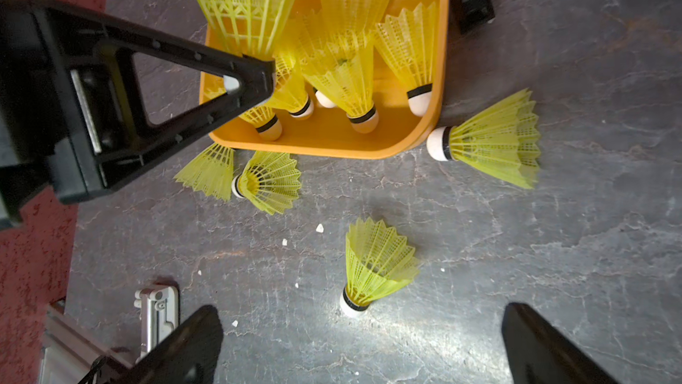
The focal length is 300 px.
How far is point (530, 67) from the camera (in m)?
0.235
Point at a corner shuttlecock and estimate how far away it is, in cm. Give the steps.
Location: (267, 183)
Edge pixels: (246, 166), (298, 195)
Span in the image = √((298 - 246)² + (195 - 166)²) = 60 px
Real span ≈ 6.1 cm
Distance from the camera = focal length × real span / span in the image = 300 × 6.1 / 60 = 30.5 cm
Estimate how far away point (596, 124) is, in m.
0.214
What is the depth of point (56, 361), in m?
0.519
